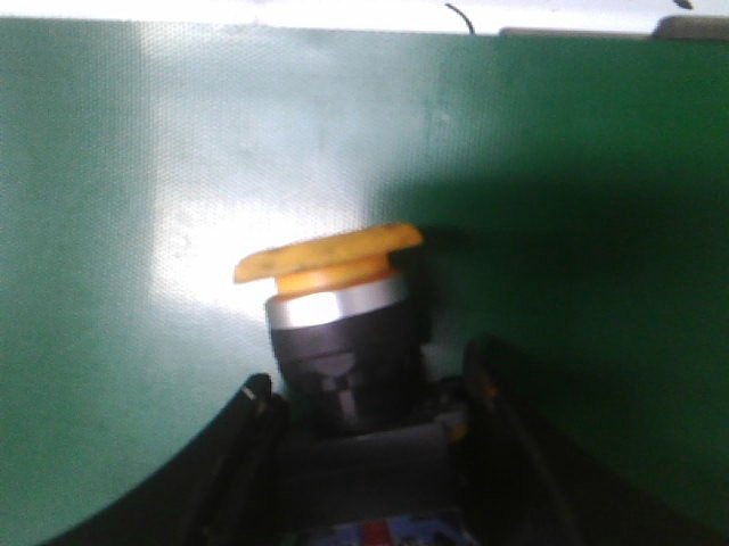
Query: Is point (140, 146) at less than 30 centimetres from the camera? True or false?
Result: True
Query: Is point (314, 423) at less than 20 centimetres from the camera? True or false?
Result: True
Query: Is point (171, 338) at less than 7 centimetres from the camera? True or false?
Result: False
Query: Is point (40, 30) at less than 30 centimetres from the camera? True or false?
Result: True
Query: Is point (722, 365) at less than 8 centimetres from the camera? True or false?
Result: False
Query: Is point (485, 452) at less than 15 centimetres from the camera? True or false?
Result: True
